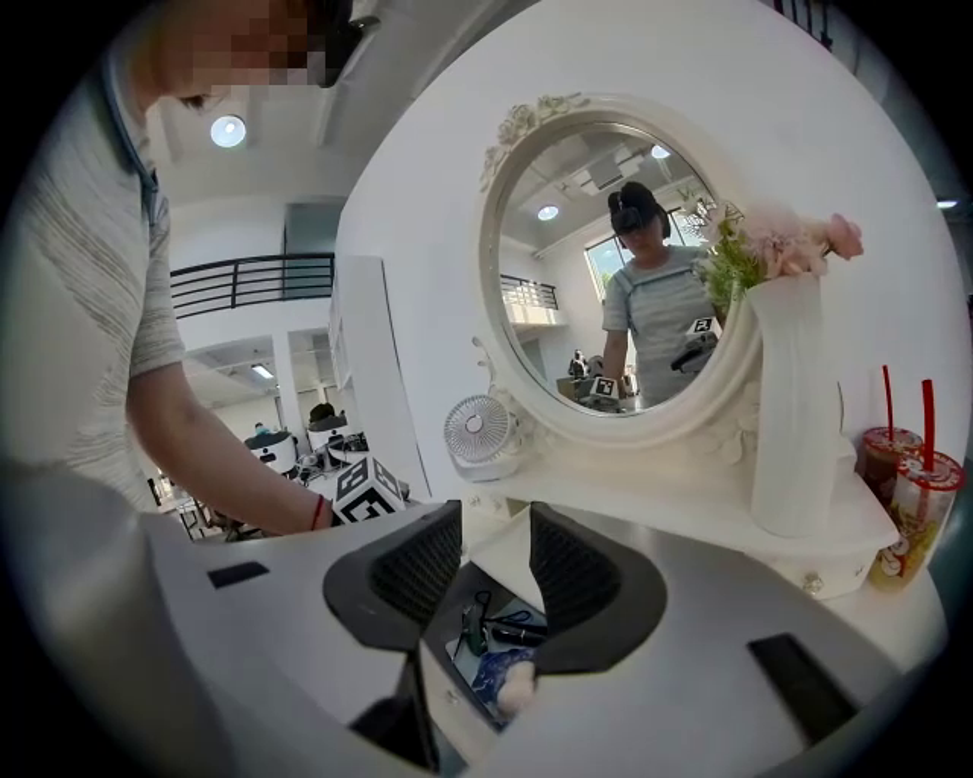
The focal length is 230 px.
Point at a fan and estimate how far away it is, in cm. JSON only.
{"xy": [481, 433], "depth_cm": 46.2}
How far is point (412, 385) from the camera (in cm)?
107.7
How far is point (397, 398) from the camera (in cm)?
115.2
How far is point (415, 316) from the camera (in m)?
0.93
